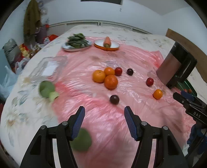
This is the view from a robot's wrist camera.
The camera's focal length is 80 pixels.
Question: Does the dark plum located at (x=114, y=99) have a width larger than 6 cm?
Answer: No.

